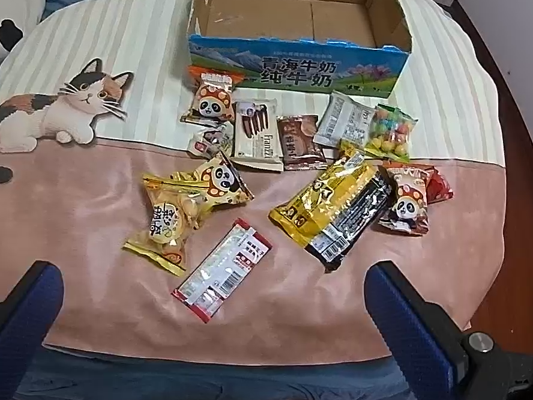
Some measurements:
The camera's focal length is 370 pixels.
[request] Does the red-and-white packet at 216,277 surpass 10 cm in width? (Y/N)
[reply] N.
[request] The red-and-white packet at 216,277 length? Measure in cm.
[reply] 14.2 cm.
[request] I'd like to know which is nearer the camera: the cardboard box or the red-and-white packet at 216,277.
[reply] The red-and-white packet.
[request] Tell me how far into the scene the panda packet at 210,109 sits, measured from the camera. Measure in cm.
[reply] 56.7 cm.
